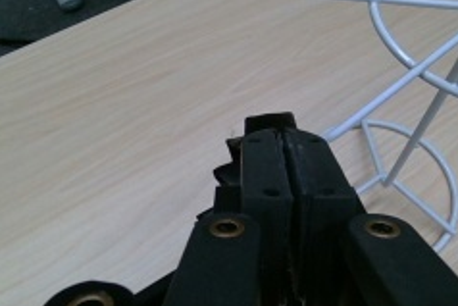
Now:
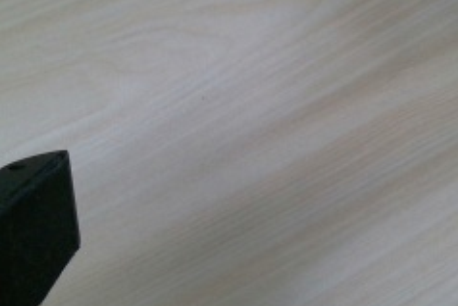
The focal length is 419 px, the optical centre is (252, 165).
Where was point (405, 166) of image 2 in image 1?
out of view
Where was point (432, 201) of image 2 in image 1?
out of view
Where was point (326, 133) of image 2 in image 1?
out of view
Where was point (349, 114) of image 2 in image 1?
out of view
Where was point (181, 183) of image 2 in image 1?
out of view
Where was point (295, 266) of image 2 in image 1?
out of view
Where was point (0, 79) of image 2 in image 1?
out of view
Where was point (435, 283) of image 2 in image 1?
out of view
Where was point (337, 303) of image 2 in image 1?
out of view
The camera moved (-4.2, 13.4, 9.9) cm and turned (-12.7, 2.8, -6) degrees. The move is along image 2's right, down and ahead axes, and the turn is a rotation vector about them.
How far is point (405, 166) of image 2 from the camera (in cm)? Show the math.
In image 1: out of view, so can't triangulate
Depth by eye: about 20.2 cm
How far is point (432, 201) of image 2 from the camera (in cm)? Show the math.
In image 1: out of view, so can't triangulate
Depth by eye: about 19.9 cm
